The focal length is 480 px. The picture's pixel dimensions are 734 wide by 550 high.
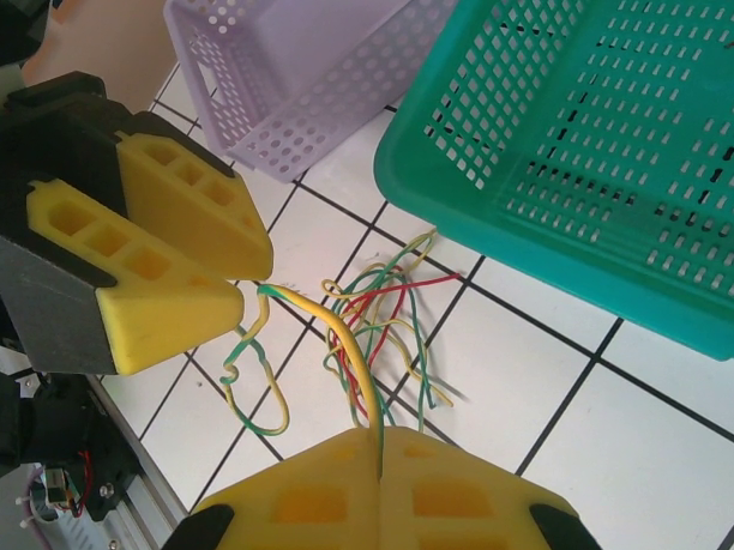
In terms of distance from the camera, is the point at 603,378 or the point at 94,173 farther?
the point at 603,378

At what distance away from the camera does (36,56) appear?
1.910ft

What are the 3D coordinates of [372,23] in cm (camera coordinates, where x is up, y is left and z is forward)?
(24.6, -0.5, 46.4)

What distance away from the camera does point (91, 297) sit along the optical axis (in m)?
0.12

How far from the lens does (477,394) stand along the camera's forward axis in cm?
32.2

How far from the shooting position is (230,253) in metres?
0.17

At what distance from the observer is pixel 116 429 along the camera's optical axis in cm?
48.1

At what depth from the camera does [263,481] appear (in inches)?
2.76

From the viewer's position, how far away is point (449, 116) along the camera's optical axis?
29.8 cm

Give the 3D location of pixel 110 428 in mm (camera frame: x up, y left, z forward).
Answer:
(-157, 262, 480)

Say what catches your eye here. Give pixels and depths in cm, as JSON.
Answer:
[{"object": "teal basket", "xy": [584, 143], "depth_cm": 33.1}]

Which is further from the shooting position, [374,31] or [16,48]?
[374,31]

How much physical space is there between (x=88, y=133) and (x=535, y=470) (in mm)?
294

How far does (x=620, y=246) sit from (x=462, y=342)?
0.12 m

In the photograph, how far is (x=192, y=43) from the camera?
0.49 metres

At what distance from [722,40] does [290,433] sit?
1.358 ft

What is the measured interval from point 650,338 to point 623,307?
10.5 centimetres

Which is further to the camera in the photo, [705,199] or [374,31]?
[374,31]
